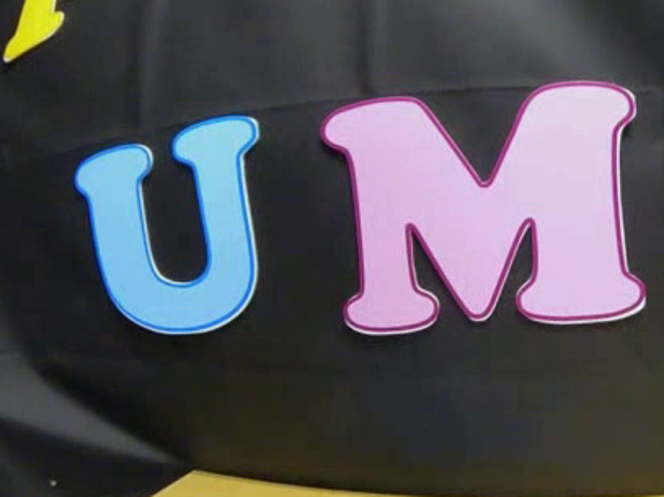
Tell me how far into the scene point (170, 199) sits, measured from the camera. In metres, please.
0.691 m
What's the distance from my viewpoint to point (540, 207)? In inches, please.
19.8 in
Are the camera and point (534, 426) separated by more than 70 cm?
No
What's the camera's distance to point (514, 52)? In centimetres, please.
49.6 cm
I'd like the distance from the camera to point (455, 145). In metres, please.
0.533 m
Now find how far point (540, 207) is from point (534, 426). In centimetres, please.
29.2 cm
